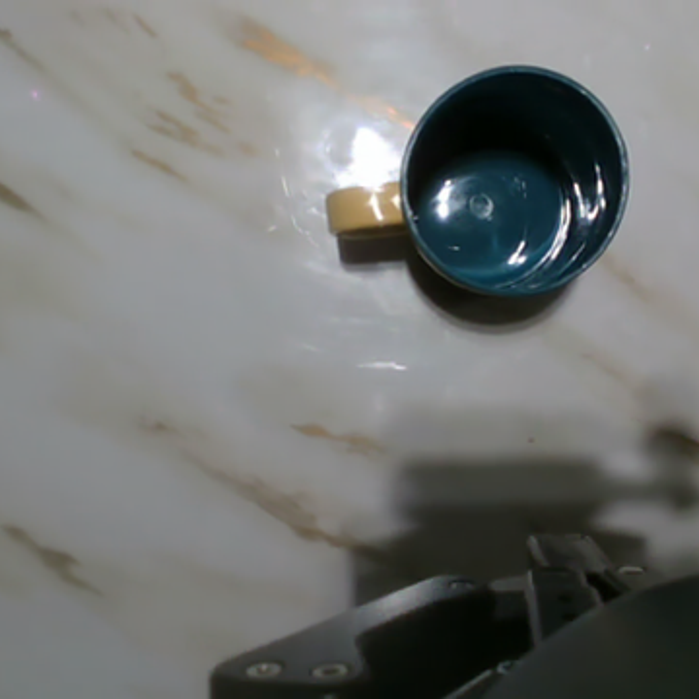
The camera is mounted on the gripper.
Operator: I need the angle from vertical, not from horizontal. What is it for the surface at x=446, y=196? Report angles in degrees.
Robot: 85 deg
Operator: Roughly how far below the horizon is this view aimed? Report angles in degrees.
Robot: 86 deg
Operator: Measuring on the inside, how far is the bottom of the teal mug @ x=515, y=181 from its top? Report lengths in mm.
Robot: 102 millimeters
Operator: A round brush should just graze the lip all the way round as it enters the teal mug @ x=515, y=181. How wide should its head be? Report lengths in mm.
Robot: 78 millimeters
